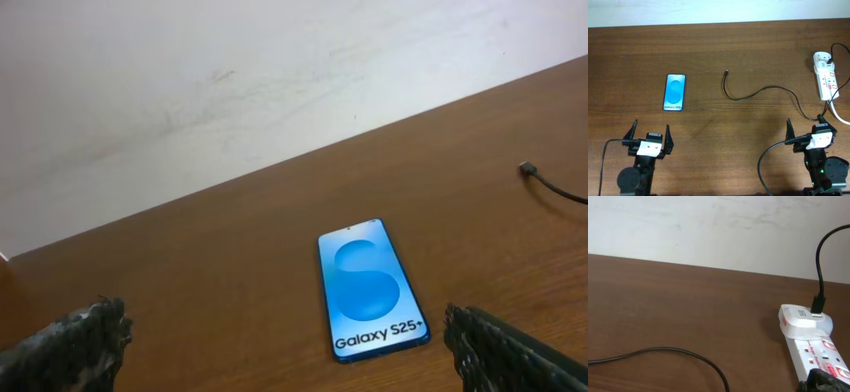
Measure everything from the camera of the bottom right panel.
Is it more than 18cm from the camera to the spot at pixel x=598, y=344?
Yes.
